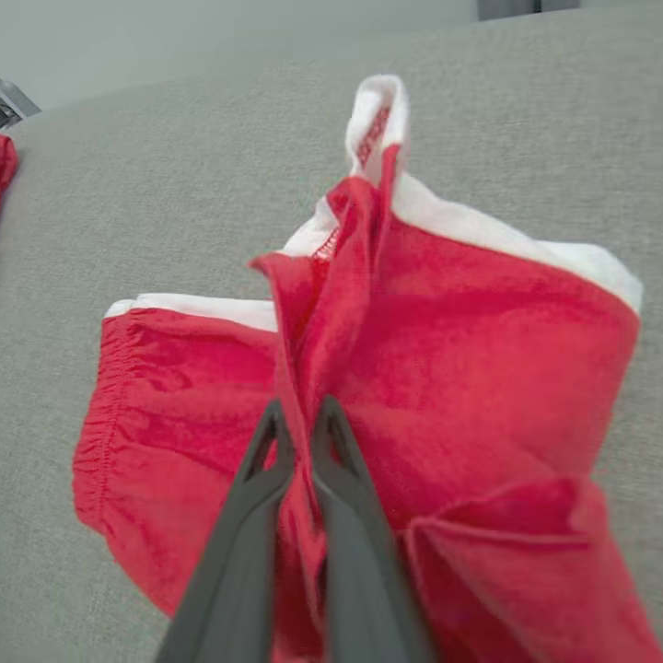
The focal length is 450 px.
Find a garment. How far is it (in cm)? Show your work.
Location: (437, 319)
Edge pixels: (98, 369), (624, 369)
Size in pixels = 624 - 98 = 526 px
Physical size: about 18.5 cm
Depth = focal length * physical size / size in pixels = 450 * 18.5 / 526 = 15.8 cm
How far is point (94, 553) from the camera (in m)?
0.217
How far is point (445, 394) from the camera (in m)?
0.137
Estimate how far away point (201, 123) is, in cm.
33.0
